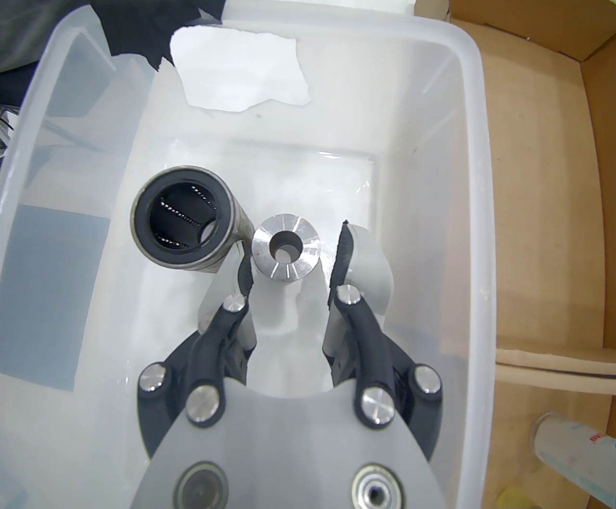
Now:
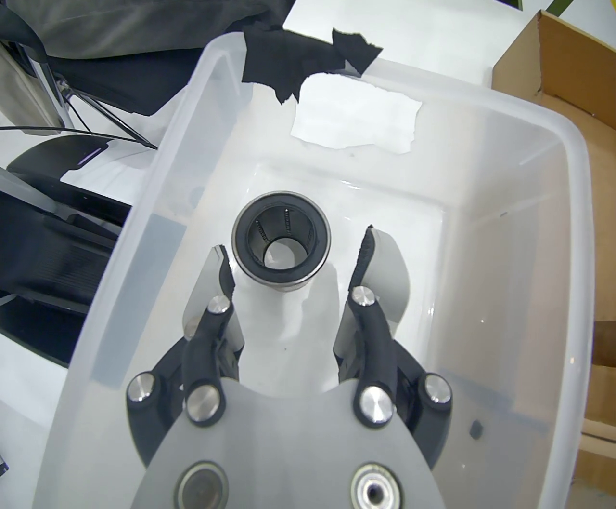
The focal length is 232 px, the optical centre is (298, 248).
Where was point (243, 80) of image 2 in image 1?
[112, 53]
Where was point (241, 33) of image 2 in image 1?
[89, 6]
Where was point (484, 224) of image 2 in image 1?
[404, 166]
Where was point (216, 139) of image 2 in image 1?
[105, 123]
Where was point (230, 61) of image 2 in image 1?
[90, 37]
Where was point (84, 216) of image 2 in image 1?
hidden
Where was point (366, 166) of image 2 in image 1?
[280, 126]
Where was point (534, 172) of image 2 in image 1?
[435, 97]
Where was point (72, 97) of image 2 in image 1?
[3, 114]
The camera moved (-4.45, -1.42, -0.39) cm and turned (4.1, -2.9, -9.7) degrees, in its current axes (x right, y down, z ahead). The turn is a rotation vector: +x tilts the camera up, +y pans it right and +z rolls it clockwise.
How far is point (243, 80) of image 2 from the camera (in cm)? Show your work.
Match in image 1: (112, 53)
Lens distortion: too large to triangulate
Depth by eye ≈ 13.2 cm
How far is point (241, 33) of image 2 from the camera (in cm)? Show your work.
Match in image 1: (89, 6)
Lens distortion: too large to triangulate
Depth by eye ≈ 11.0 cm
